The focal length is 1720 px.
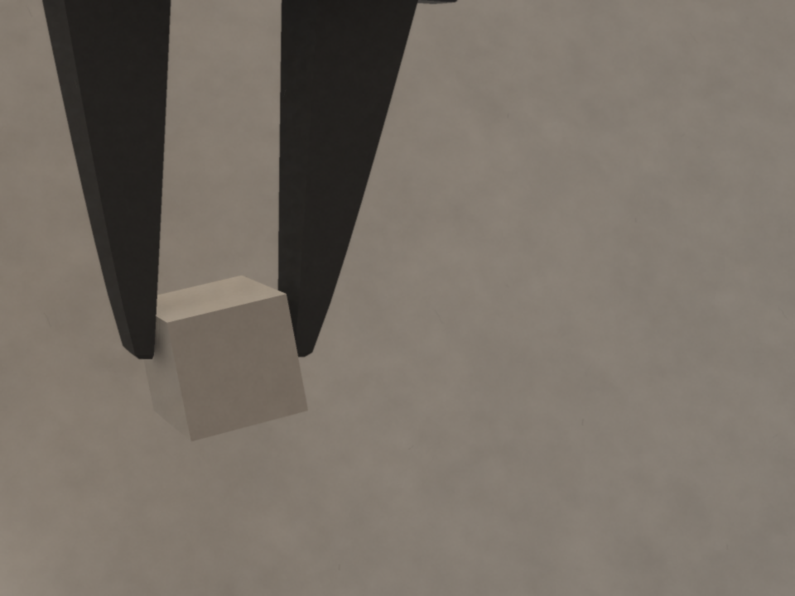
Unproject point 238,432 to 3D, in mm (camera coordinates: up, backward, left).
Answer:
(-106, -1355, 126)

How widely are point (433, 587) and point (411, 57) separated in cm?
54.0

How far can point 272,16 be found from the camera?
1606 millimetres

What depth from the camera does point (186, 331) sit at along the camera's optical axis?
0.33m

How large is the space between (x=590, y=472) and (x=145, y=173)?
1.11 metres

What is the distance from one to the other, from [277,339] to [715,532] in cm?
112.4

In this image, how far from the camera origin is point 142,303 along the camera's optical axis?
33.6cm

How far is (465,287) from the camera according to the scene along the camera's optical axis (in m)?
1.49

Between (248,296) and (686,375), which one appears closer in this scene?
(248,296)

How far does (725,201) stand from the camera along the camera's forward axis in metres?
1.61

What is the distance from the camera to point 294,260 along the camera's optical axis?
1.148ft

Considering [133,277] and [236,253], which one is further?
[236,253]

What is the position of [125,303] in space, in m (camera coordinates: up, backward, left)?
(-0.001, -0.335, 0.053)

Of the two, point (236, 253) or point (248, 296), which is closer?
point (248, 296)

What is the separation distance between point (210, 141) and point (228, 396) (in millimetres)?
1190

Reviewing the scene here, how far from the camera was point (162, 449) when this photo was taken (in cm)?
133.1

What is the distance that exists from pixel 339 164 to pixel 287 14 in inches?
1.37

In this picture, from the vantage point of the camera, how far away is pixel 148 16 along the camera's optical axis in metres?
0.33

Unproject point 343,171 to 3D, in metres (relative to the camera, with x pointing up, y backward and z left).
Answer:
(0.025, -0.345, 0.011)

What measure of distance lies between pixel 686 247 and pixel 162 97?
1.28 metres

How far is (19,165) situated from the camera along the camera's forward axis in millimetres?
1445
